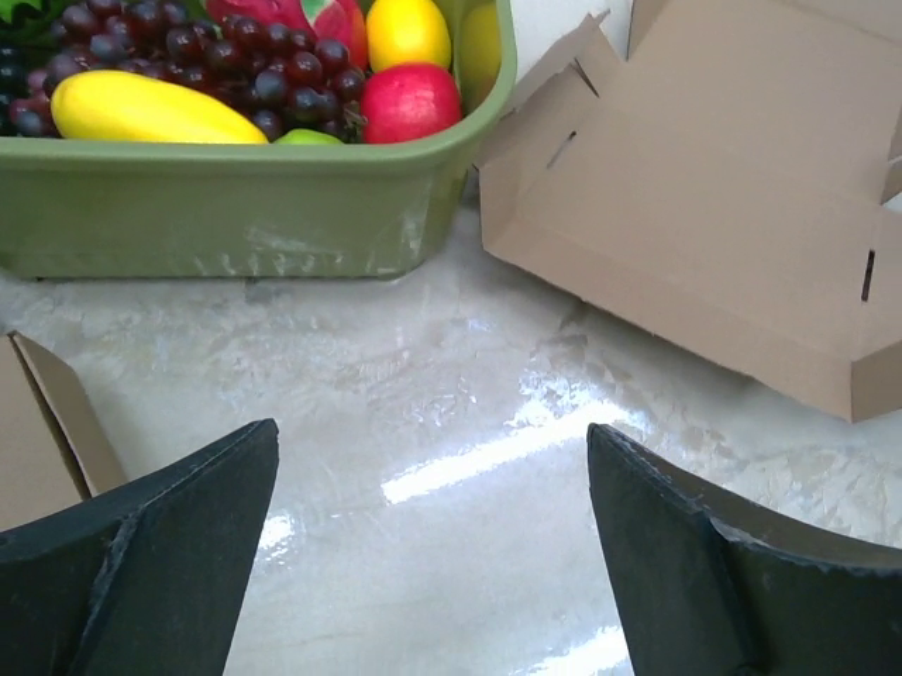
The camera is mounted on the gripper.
**Question:** For alignment with the cardboard near column 696, row 183, would you move the gripper left or right?
(A) right
(B) left
**Answer:** (A)

**Question:** Is 50 centimeters more than the distance from the fingertips to the green tub near column 89, row 210?
(A) No
(B) Yes
**Answer:** (B)

**Question:** Report the distance the cardboard near column 696, row 183 lies ahead of the fingertips along the gripper's heading.
(A) 35.0 centimeters
(B) 7.4 centimeters
(C) 16.1 centimeters
(D) 76.2 centimeters
**Answer:** (A)

